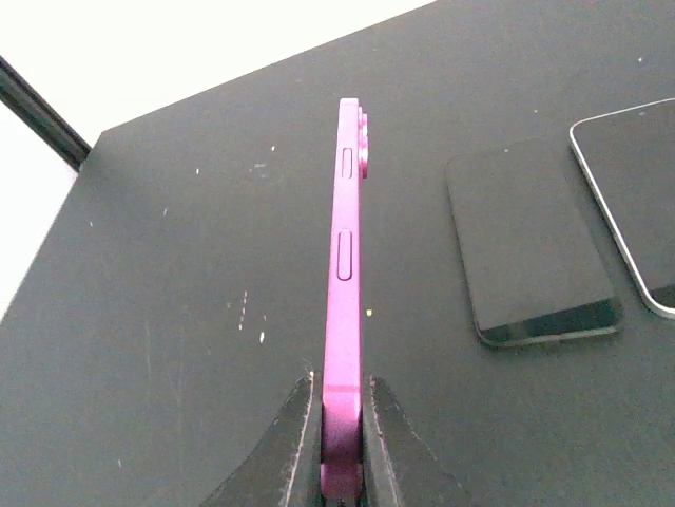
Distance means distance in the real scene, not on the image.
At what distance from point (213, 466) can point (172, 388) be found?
0.064m

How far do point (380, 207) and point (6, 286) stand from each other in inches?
15.05

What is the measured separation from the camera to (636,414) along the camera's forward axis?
0.581ft

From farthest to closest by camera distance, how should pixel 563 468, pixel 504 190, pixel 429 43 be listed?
pixel 429 43 > pixel 504 190 > pixel 563 468

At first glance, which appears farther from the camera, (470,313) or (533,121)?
(533,121)

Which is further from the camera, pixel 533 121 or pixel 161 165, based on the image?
pixel 161 165

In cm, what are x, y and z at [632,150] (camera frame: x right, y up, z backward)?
(18.0, 6.5, -25.1)

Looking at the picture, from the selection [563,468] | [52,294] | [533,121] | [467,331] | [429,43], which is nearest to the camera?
[563,468]

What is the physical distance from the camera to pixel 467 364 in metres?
0.214

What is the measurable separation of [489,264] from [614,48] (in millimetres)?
230

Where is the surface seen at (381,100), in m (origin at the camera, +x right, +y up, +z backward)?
(0.040, 0.146, -0.388)

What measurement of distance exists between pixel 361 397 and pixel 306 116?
372mm

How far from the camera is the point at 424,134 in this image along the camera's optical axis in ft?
1.107

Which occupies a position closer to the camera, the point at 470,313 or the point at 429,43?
the point at 470,313

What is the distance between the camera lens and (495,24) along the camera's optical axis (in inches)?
15.94

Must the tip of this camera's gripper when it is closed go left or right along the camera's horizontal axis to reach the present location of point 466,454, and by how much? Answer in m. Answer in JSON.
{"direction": "right", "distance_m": 0.058}

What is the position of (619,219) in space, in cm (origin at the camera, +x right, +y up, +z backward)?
(15.6, 2.1, -22.7)

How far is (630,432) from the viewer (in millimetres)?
174

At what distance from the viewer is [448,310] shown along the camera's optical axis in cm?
23.6

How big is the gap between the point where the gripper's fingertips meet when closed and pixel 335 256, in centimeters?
3.4

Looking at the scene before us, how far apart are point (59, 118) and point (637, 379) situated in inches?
26.30

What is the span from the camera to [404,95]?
0.381 metres

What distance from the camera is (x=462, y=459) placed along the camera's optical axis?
0.189m

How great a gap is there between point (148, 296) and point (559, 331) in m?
0.291

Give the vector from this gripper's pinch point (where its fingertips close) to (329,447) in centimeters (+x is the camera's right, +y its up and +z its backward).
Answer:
(-0.2, -0.2, 2.0)

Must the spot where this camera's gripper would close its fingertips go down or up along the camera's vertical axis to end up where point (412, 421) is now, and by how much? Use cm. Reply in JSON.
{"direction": "down", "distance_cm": 5.0}

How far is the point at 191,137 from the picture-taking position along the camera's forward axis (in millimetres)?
471
